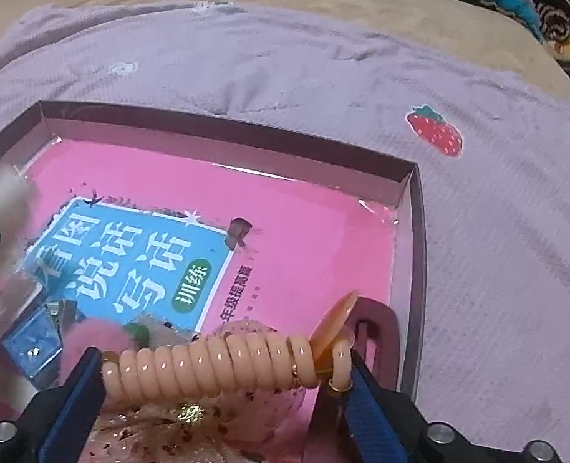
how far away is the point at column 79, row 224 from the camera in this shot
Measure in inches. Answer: It's roughly 9 in from the lens.
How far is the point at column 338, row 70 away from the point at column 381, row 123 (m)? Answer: Close to 0.10 m.
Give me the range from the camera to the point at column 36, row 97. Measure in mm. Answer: That's 309 mm.
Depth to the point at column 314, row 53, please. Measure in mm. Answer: Looks like 397 mm.
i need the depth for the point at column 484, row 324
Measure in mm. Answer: 197 mm, roughly.
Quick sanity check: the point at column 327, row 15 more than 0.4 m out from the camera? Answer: Yes
